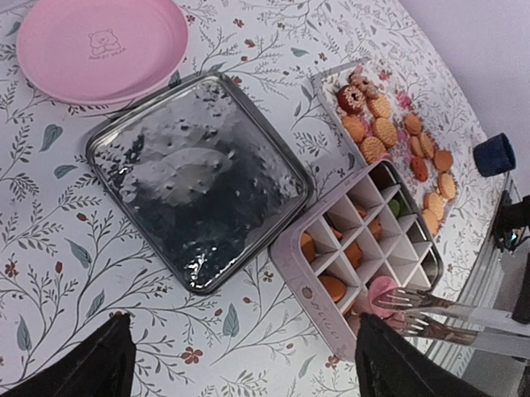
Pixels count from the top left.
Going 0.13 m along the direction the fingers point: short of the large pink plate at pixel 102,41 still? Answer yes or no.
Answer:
Yes
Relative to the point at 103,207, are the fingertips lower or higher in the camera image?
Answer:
Lower
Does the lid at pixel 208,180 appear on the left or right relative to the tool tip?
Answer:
Left
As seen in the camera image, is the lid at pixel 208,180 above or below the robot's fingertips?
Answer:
Above
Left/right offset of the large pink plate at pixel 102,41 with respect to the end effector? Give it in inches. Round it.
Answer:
6 in left
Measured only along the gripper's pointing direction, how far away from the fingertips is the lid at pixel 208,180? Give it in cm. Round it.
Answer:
Approx. 21 cm
